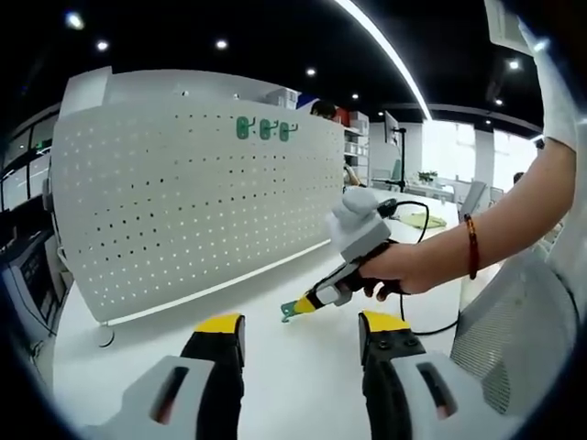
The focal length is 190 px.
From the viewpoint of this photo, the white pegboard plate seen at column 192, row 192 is 0.291 meters away.
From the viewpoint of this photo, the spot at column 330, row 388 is 0.171 meters away.
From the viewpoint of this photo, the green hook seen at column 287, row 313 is 0.288 meters away.
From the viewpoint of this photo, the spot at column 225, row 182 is 0.332 meters away.
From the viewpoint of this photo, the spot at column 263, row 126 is 0.356 meters away.
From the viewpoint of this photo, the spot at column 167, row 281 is 0.283 meters away.
